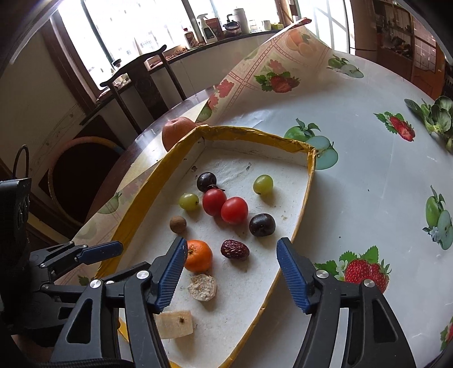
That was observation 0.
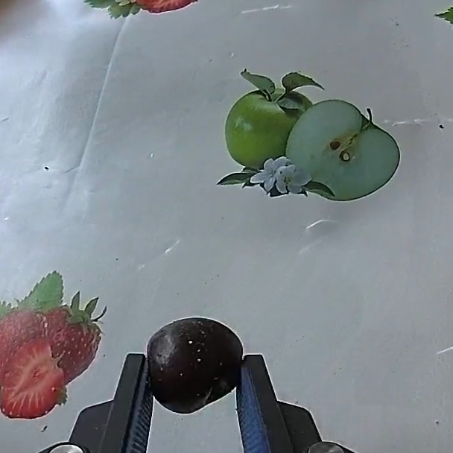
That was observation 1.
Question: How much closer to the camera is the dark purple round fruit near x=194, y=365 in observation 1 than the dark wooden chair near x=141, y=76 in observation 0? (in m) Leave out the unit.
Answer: 0.644

